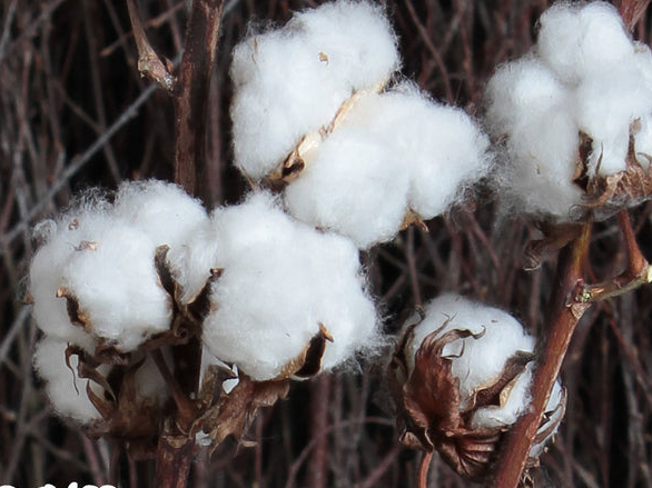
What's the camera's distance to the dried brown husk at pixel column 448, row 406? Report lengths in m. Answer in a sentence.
In camera coordinates, the dried brown husk at pixel column 448, row 406 has a depth of 0.621 m.
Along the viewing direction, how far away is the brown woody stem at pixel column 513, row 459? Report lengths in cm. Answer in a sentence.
The camera is separated from the brown woody stem at pixel column 513, row 459 by 62.8 cm.
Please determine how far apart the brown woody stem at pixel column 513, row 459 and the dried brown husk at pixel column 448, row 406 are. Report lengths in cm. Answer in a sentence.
In the real scene, the brown woody stem at pixel column 513, row 459 and the dried brown husk at pixel column 448, row 406 are separated by 2.8 cm, point to point.
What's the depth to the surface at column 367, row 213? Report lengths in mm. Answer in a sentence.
In this image, the depth of the surface at column 367, row 213 is roughly 574 mm.
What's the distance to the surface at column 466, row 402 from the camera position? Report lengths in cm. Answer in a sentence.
Seen from the camera, the surface at column 466, row 402 lies at a depth of 62.2 cm.
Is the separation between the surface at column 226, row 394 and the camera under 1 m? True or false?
true
